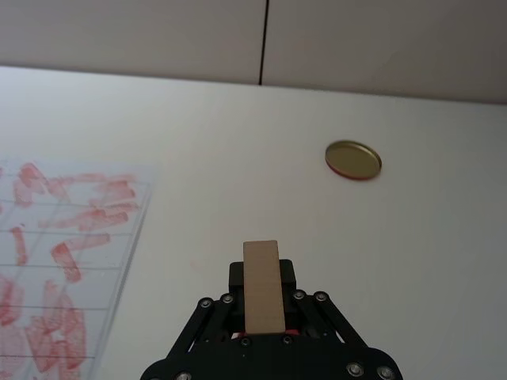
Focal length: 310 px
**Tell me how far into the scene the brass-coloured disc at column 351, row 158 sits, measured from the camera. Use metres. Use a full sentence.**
The z-distance from the camera to the brass-coloured disc at column 351, row 158 is 0.384m.

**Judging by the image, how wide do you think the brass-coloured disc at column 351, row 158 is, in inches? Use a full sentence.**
The real-world width of the brass-coloured disc at column 351, row 158 is close to 2.7in.

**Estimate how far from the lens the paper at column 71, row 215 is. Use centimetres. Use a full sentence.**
The paper at column 71, row 215 sits 30.0cm from the camera.

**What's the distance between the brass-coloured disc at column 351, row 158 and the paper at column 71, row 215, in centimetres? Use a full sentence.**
distance from the brass-coloured disc at column 351, row 158 to the paper at column 71, row 215 is roughly 31.5cm

